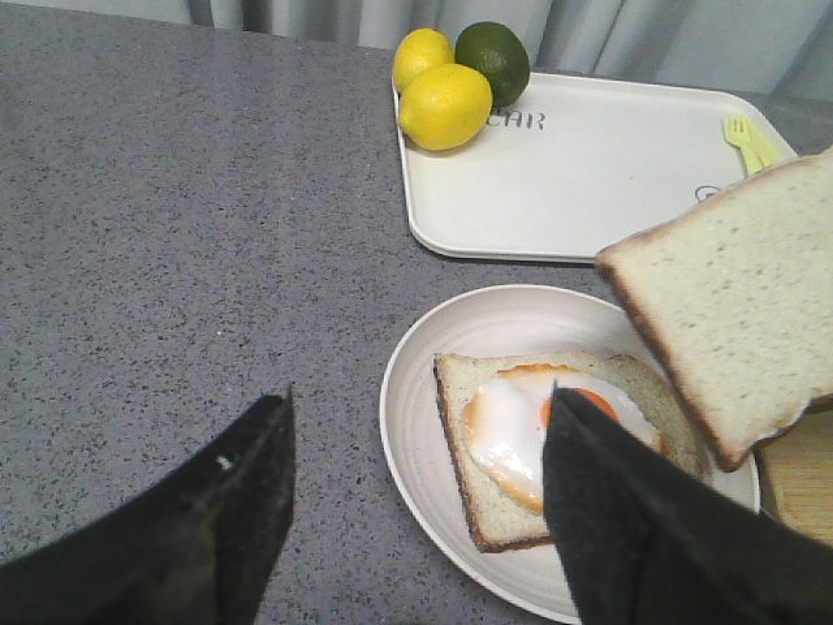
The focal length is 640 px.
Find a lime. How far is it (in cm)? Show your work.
Pixel: (487, 46)
Endpoints: (468, 28), (523, 90)
Size in pixels = √((523 − 468)² + (90 − 28)²) = 83 px
Real size ≈ 7.5 cm
Depth = focal length × real size ÷ size in pixels = 640 × 7.5 ÷ 83 = 57.8 cm
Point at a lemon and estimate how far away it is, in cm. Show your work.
Pixel: (447, 103)
Endpoints: (413, 139), (479, 73)
Size in pixels = √((479 − 413)² + (139 − 73)²) = 93 px
Real size ≈ 7.4 cm
Depth = focal length × real size ÷ size in pixels = 640 × 7.4 ÷ 93 = 50.9 cm
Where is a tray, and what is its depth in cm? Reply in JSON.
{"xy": [591, 162], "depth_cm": 56.2}
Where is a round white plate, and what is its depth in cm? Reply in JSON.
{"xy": [504, 319], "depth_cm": 40.1}
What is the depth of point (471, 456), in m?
0.32
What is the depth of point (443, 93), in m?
0.49
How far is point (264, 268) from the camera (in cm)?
41.3
